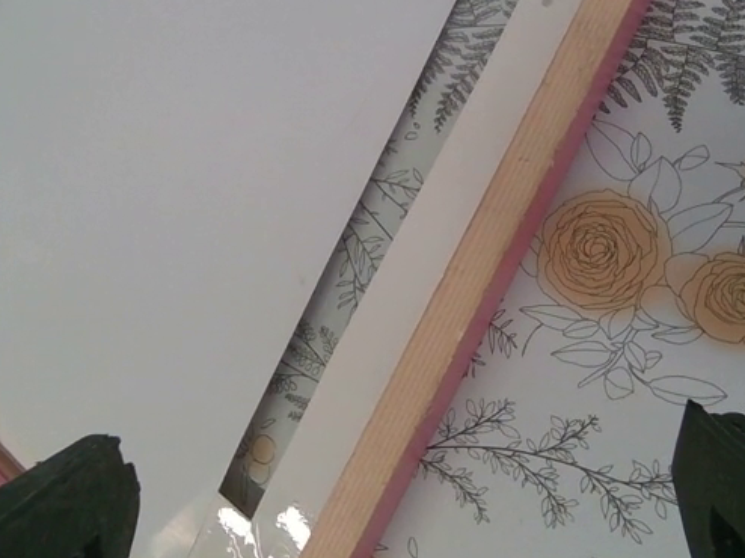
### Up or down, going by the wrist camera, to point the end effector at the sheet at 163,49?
Up.

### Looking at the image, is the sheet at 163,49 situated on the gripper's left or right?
Left.

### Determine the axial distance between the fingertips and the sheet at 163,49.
237 millimeters.

